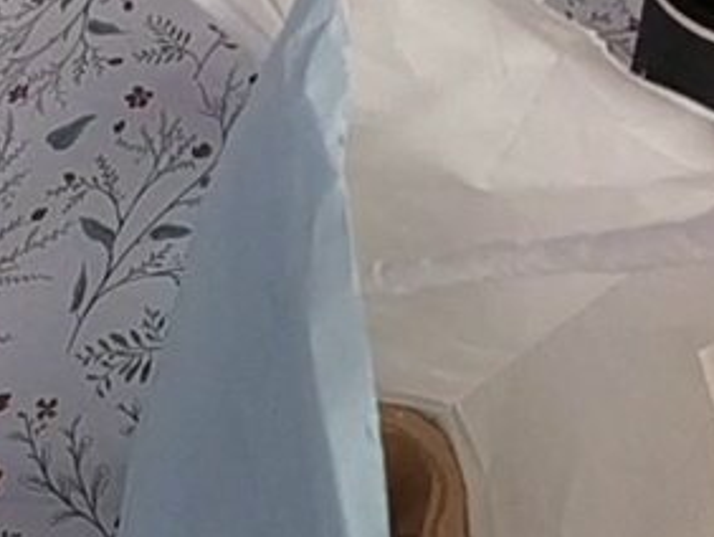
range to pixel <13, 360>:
42 centimetres.
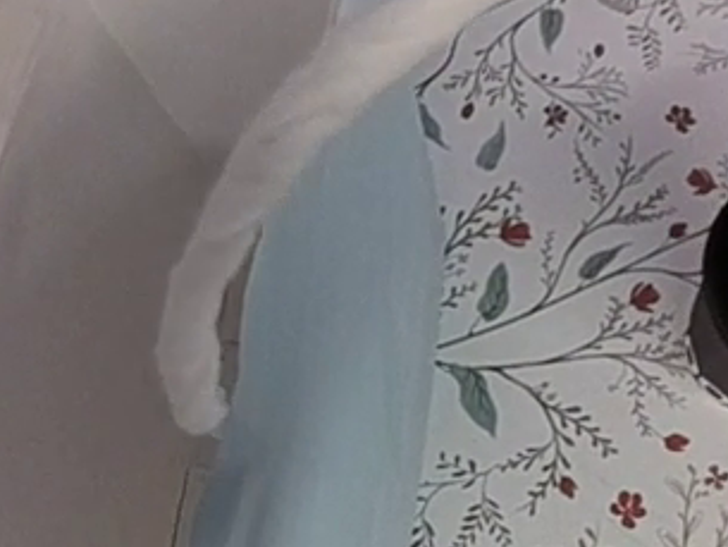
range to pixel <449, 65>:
45 centimetres.
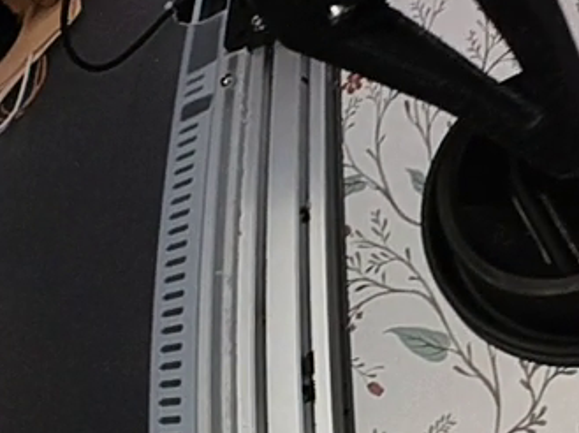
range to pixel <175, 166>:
42 centimetres.
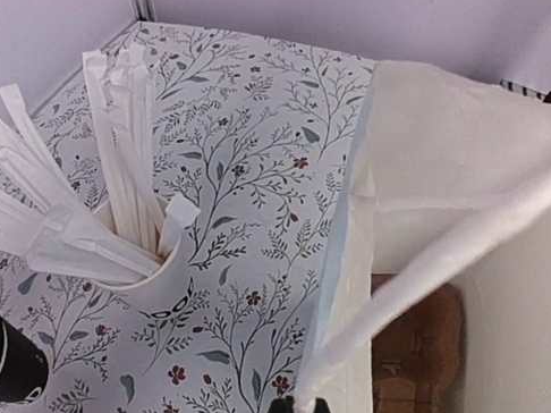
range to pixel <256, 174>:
46 centimetres.
